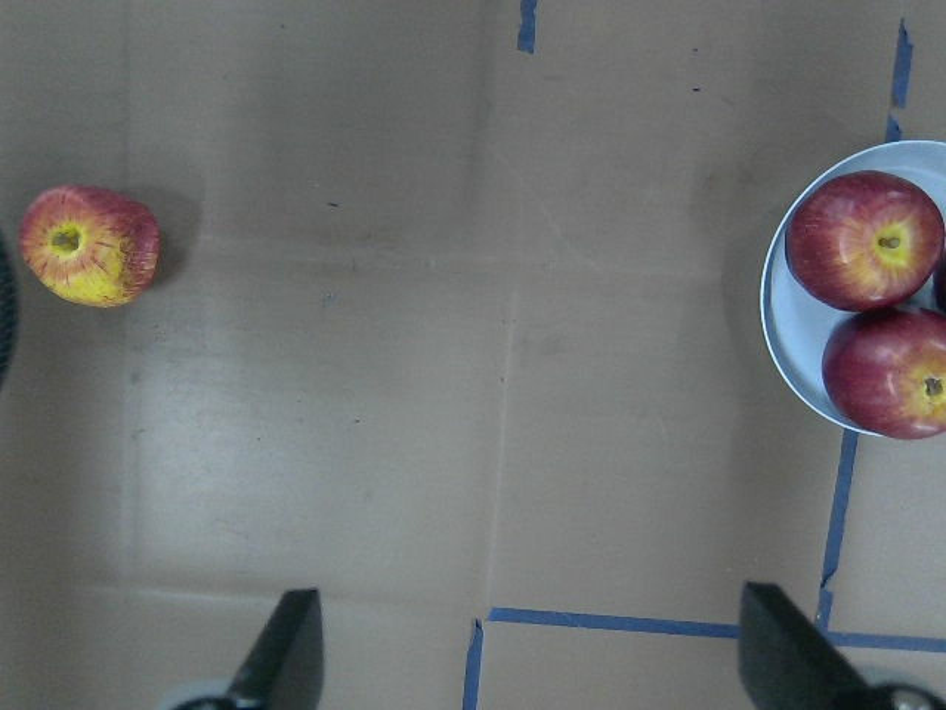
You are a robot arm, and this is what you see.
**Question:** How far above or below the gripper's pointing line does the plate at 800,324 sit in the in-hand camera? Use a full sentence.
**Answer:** The end-effector-frame vertical offset from the gripper line to the plate at 800,324 comes out to 5.0 cm up.

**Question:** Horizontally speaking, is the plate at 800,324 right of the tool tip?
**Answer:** Yes.

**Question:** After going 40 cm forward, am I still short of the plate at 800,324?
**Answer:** No.

